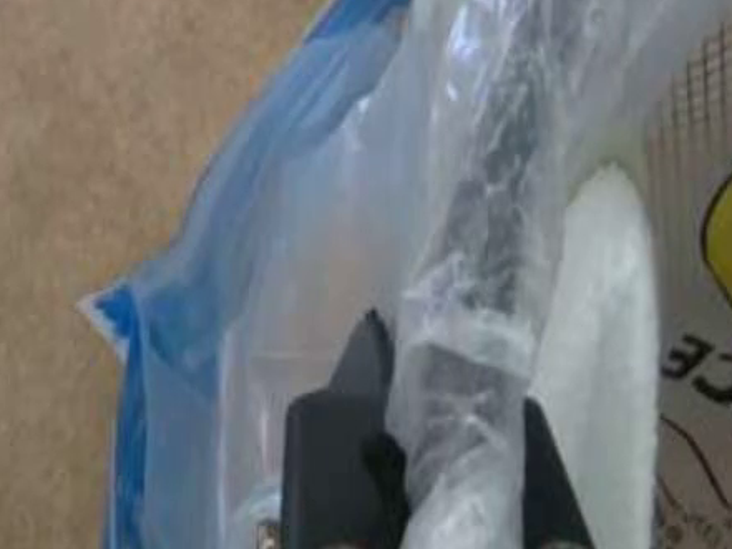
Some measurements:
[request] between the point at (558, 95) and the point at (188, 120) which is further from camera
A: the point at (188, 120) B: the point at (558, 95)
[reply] A
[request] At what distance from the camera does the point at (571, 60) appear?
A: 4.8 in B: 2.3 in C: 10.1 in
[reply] A
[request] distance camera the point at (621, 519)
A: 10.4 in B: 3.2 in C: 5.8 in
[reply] C
